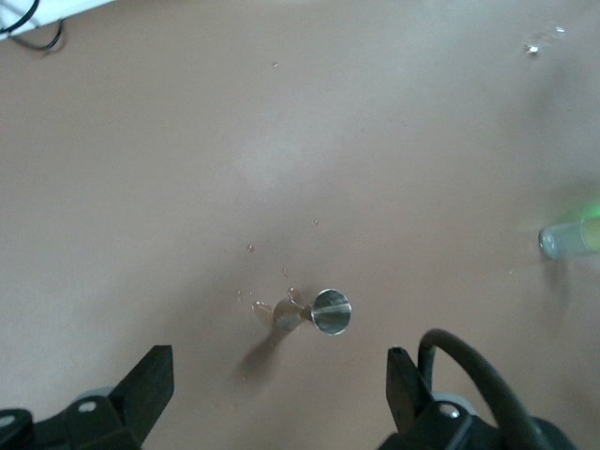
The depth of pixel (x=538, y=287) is 751 millimeters.
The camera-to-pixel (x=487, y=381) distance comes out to 118 millimeters.
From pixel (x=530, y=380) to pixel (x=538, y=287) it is 190 millimeters.
